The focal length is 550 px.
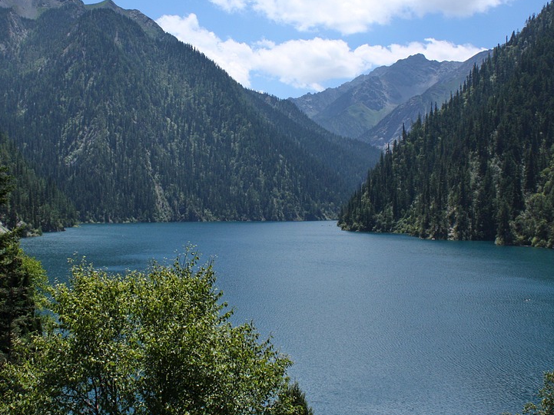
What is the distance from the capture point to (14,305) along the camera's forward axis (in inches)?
1350

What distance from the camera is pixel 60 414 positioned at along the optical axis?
2336 cm

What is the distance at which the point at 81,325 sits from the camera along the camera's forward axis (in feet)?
74.7

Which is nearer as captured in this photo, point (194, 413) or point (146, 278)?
point (194, 413)

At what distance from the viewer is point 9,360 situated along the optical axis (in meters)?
33.7

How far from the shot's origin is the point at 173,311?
24.0 meters

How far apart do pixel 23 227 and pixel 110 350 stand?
712 inches

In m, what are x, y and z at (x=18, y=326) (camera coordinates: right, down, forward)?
(-15.73, 7.18, 33.89)

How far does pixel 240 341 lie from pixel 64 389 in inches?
308

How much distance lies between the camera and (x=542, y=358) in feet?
191

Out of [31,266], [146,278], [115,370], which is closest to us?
[115,370]

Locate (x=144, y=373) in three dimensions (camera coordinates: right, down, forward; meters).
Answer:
(-5.40, 6.72, 22.94)

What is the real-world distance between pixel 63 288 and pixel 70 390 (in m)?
4.33

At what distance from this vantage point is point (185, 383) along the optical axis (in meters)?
22.7

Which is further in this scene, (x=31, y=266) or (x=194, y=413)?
(x=31, y=266)

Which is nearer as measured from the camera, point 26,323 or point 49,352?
point 49,352

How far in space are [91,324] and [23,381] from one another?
13.1ft

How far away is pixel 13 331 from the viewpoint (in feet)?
111

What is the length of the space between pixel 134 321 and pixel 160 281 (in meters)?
2.40

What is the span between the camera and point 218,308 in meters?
27.5

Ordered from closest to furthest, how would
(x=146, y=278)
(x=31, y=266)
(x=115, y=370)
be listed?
1. (x=115, y=370)
2. (x=146, y=278)
3. (x=31, y=266)

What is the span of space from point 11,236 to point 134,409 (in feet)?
55.1

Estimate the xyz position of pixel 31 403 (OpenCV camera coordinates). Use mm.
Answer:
(-10014, 7934, 22984)
